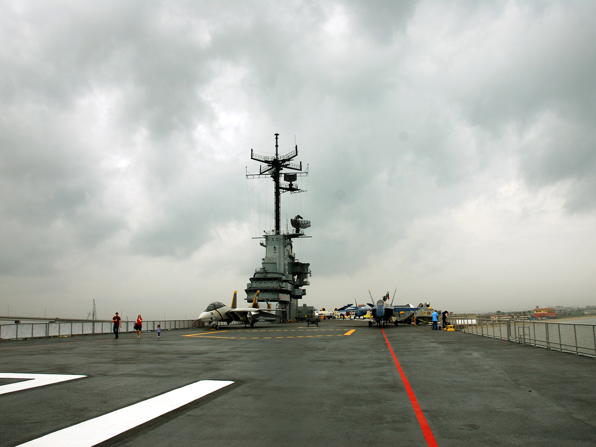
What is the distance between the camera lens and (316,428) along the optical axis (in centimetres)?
551

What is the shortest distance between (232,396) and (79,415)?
2.58 metres

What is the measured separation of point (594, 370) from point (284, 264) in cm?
4750

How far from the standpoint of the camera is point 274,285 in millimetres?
51457

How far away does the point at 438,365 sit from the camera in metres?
11.5

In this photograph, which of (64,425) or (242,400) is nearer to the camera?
(64,425)

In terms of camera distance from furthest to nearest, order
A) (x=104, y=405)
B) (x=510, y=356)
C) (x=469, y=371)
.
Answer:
1. (x=510, y=356)
2. (x=469, y=371)
3. (x=104, y=405)

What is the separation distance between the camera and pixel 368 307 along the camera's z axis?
6199 centimetres

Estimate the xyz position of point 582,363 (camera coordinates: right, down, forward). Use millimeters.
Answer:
(8739, 4313, 11503)

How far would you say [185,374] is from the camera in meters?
10.3

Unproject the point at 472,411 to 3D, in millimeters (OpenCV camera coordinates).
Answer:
(2905, 3136, 6302)

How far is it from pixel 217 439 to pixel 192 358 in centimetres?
961

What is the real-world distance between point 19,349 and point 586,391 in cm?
2199

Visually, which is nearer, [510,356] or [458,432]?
[458,432]

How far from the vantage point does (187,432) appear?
5382mm

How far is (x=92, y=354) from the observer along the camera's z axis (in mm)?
15747

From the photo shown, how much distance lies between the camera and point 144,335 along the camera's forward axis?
31.0 m

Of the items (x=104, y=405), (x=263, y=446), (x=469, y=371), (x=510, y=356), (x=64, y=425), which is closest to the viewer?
(x=263, y=446)

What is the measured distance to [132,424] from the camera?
5.73m

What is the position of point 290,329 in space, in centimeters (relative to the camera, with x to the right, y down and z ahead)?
(-70, 1007, 3648)

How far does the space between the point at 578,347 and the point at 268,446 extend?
1331cm

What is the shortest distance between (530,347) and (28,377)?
18.4 metres

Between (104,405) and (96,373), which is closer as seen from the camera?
(104,405)
